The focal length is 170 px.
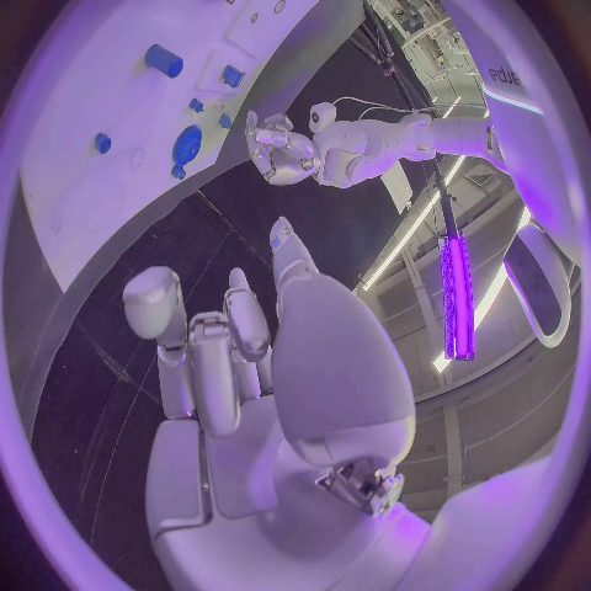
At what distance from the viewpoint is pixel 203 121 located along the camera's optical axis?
206mm

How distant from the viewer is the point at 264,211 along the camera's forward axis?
1.004m

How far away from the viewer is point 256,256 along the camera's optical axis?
1084 millimetres

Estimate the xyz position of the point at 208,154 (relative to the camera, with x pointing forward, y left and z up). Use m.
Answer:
(0.306, 0.190, 0.262)

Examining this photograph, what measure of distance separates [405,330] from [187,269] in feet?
9.538

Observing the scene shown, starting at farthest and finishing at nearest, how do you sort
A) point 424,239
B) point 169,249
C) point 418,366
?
point 424,239 > point 418,366 > point 169,249

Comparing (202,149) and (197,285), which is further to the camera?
(197,285)

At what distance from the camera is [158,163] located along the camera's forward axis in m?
0.173

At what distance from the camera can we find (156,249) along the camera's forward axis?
2.175 feet

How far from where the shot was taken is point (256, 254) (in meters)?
1.090

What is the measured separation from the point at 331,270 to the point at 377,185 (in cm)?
63.1

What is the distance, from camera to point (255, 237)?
3.484 feet

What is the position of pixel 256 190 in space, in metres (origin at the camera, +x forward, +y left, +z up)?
(0.941, 0.207, 0.521)

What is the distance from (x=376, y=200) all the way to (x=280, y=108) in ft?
2.958

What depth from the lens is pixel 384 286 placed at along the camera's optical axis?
2983 mm

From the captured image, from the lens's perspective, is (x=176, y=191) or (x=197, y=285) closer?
(x=176, y=191)

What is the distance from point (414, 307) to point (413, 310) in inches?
2.10

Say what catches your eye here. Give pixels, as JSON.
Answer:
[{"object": "board", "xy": [112, 74]}]
